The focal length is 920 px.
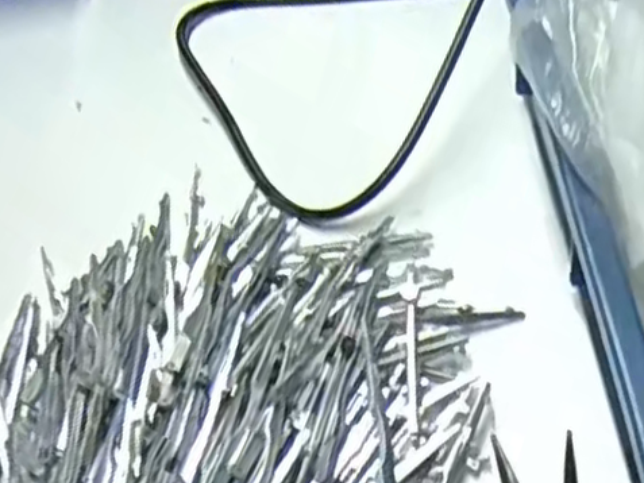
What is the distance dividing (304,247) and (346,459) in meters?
0.130

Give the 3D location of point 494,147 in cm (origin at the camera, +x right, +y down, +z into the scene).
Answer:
(10.2, -5.6, 53.7)

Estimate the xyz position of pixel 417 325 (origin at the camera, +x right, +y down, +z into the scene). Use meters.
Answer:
(0.045, 0.039, 0.425)

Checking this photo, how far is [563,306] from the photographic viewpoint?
452 millimetres

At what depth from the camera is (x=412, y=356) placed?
407 millimetres

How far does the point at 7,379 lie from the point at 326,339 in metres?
0.150

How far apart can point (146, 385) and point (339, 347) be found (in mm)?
86

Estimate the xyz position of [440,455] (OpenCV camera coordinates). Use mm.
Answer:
(50, 89, 382)

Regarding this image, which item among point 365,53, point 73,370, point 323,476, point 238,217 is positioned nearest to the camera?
point 323,476

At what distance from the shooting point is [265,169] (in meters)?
0.521

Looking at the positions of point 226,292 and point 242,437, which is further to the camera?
point 226,292

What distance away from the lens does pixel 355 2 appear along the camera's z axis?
0.680 meters

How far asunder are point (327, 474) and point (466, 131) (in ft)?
0.812

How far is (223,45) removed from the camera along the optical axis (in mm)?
614

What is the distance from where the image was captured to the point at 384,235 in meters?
0.472

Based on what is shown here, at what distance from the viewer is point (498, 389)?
0.421 meters

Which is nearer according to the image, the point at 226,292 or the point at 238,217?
the point at 226,292

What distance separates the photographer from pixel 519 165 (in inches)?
20.81

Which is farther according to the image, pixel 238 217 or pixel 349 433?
pixel 238 217

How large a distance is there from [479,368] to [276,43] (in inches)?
11.99

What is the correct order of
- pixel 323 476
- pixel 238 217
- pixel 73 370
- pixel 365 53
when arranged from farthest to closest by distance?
pixel 365 53, pixel 238 217, pixel 73 370, pixel 323 476

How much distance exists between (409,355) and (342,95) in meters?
0.260

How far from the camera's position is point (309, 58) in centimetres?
63.6
